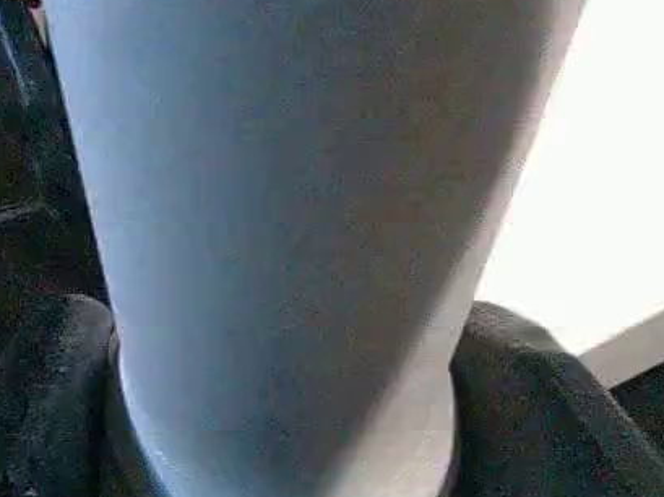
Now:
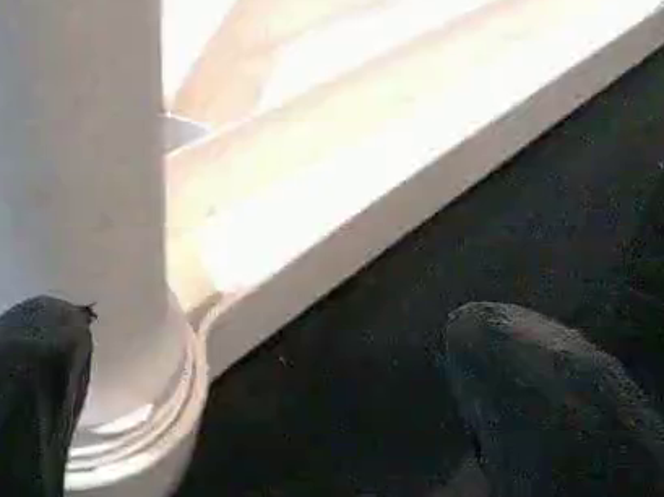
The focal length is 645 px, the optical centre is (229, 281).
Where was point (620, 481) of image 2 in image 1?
on the gripper
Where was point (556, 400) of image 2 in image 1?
on the gripper
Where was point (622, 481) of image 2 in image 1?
on the gripper
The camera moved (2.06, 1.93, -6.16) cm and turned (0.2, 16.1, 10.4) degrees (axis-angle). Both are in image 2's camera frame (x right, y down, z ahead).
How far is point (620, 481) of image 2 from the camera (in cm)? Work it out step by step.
Same point in image 1: it moves with the camera, so can't triangulate
Depth by eye ≈ 6.5 cm
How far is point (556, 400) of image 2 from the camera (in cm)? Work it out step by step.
Same point in image 1: it moves with the camera, so can't triangulate
Depth by eye ≈ 7.4 cm
